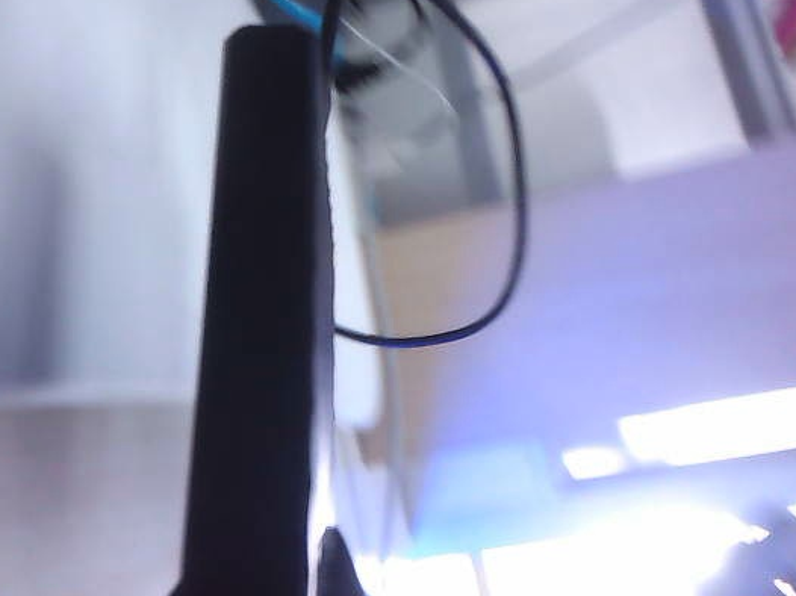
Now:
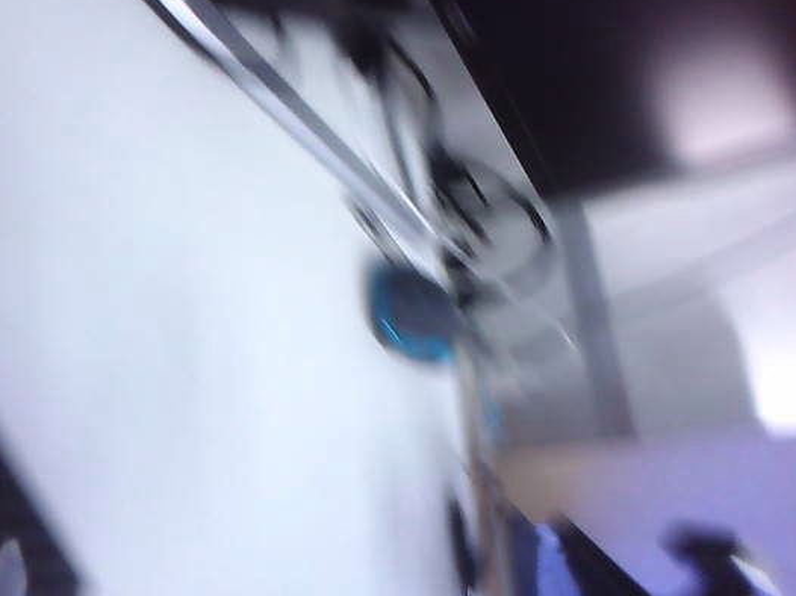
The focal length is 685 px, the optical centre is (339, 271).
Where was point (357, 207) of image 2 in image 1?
out of view
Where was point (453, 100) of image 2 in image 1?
out of view
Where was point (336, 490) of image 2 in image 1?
hidden
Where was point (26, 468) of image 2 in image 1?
out of view
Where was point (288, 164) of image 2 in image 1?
out of view
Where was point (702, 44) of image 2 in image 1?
out of view
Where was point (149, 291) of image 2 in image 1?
out of view
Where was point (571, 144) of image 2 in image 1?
out of view
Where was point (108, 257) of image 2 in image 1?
out of view
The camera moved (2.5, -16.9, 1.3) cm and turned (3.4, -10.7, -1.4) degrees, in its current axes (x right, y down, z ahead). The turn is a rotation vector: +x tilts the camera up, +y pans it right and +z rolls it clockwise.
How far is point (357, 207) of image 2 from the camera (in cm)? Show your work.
Match in image 1: out of view, so can't triangulate
Depth ≈ 42.2 cm
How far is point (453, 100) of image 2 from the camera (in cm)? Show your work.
Match in image 1: out of view, so can't triangulate
Depth ≈ 59.4 cm
